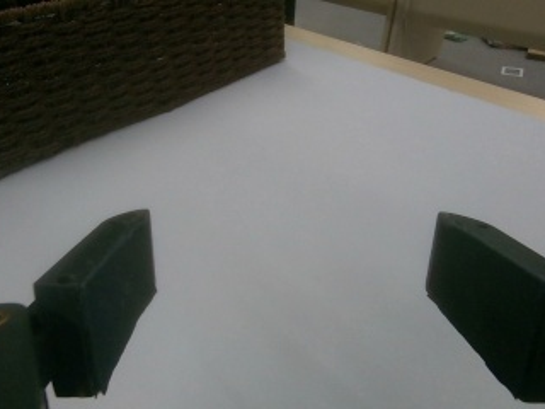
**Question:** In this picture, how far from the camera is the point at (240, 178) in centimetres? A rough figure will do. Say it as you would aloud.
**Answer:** Thirty-one centimetres

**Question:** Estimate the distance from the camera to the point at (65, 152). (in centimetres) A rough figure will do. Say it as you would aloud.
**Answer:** Thirty-four centimetres

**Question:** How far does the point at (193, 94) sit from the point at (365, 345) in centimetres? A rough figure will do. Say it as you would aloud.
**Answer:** Thirty-two centimetres

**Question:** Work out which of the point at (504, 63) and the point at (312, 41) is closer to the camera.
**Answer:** The point at (312, 41)

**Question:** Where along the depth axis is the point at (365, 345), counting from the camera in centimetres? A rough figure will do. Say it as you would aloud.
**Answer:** Twenty centimetres

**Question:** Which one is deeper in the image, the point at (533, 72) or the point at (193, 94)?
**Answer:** The point at (533, 72)

